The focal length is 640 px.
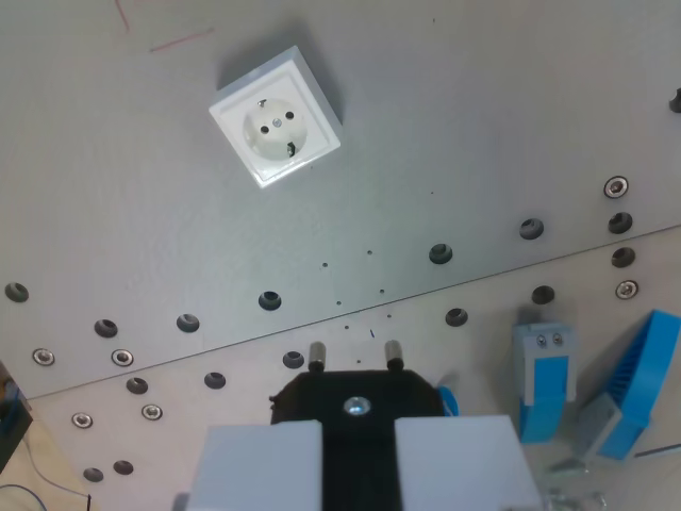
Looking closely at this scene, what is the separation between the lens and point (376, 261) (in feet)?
1.636

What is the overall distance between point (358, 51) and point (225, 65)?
8.8 centimetres

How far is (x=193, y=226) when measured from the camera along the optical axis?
481 mm

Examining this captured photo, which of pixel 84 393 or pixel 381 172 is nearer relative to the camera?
pixel 381 172

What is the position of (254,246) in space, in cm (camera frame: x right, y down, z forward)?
(-6.6, -1.7, 49.0)

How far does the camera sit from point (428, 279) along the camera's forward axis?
508mm

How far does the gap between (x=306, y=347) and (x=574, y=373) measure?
0.211m

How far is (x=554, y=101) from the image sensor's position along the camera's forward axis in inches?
17.59

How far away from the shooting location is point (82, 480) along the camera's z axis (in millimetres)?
599

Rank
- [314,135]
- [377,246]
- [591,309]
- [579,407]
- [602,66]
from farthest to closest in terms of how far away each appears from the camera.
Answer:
[579,407] > [591,309] > [377,246] > [602,66] > [314,135]

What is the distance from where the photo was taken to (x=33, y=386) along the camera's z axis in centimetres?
54.6

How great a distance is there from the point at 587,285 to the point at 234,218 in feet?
0.924

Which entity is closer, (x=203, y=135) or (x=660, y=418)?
(x=203, y=135)

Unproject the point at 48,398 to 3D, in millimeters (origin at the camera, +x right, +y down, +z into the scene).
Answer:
(-249, 110, 552)

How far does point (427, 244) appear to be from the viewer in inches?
19.42

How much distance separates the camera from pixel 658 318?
1.731ft

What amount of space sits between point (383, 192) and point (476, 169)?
68 mm

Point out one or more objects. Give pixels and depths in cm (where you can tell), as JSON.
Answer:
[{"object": "black plug", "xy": [356, 399]}, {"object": "white socket", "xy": [277, 118], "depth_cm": 41.1}, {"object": "grey table", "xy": [480, 128], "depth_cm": 45.3}]
